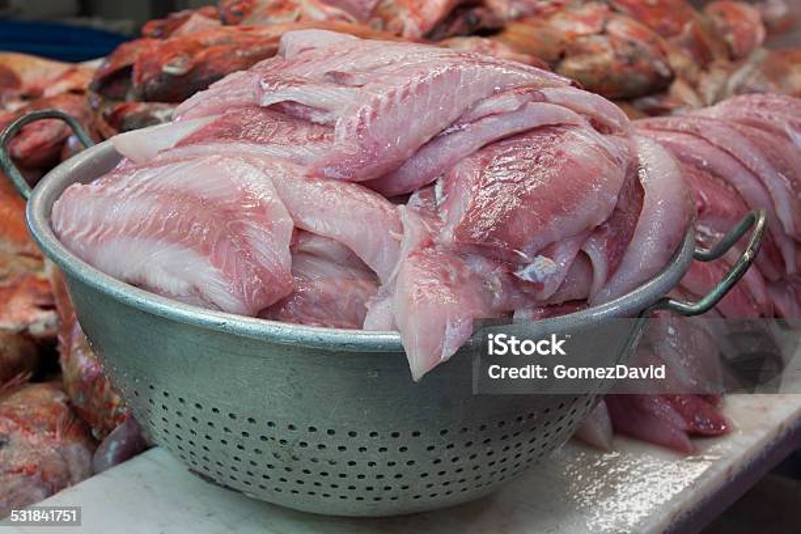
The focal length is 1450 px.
What is the real-world size of the perforated colander base at its longest (millimeters)? A rough figure will do. Digits only.
223
